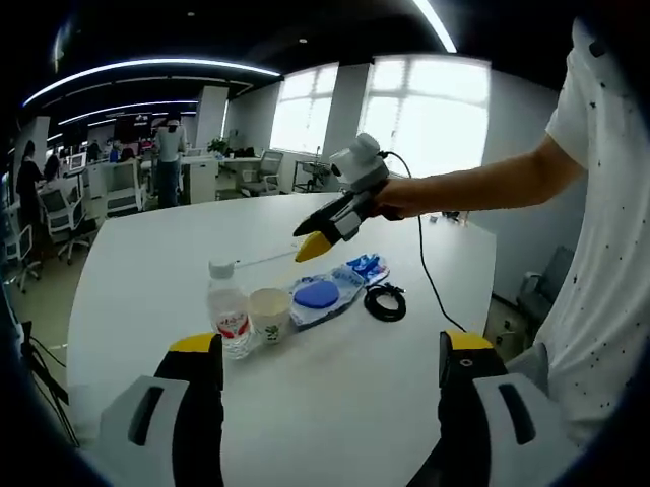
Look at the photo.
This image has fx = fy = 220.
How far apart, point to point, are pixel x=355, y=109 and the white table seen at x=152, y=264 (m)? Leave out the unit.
3.159

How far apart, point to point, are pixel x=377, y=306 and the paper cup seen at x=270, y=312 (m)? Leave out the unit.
0.244

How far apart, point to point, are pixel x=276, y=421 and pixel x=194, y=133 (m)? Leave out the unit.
6.426

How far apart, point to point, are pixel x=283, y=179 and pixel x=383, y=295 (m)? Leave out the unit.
3.499

